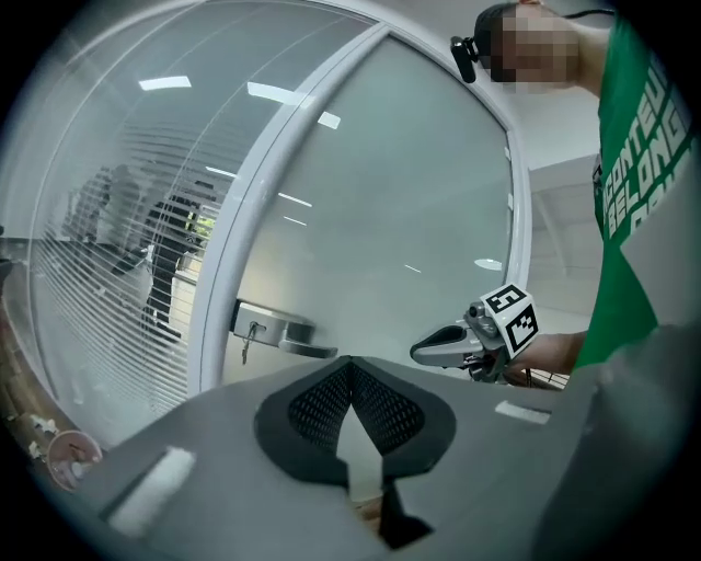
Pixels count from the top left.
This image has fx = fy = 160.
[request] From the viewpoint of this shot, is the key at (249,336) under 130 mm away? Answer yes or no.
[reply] No.
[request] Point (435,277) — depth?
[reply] 440 mm.
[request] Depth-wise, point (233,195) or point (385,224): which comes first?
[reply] Point (233,195).
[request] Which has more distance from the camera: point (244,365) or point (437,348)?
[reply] Point (244,365).
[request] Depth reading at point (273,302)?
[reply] 315 mm.
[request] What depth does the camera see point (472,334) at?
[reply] 205 mm.
